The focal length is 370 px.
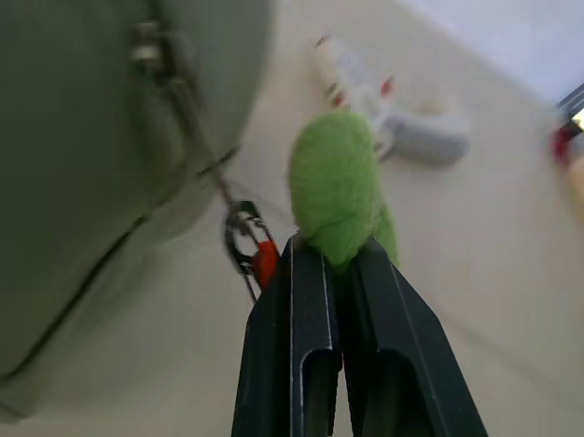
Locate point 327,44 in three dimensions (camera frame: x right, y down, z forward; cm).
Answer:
(3.2, -15.4, 32.4)

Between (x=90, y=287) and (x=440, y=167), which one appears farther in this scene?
(x=440, y=167)

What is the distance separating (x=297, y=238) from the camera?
0.08 meters

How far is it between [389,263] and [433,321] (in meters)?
0.01

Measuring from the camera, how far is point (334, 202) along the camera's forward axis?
7.4 cm

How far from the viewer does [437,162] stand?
12.03 inches

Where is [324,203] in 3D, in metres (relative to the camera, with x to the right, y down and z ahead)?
(0.006, -0.003, 0.074)

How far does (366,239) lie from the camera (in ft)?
0.26

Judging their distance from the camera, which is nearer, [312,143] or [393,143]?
[312,143]

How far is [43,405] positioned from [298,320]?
116 mm

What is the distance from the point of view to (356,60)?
0.34 m

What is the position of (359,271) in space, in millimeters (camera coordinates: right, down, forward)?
(13, 10, 70)

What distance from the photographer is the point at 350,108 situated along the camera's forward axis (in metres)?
0.27

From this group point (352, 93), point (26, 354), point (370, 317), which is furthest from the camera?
point (352, 93)

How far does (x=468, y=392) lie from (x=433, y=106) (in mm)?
318

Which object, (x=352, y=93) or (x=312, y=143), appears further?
(x=352, y=93)

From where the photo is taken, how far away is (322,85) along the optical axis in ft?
0.98

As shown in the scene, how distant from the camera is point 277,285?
70mm

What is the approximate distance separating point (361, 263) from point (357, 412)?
0.03 m

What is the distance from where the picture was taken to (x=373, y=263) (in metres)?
0.07

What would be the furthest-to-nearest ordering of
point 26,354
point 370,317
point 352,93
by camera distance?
point 352,93 → point 26,354 → point 370,317

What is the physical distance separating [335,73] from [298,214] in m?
0.23
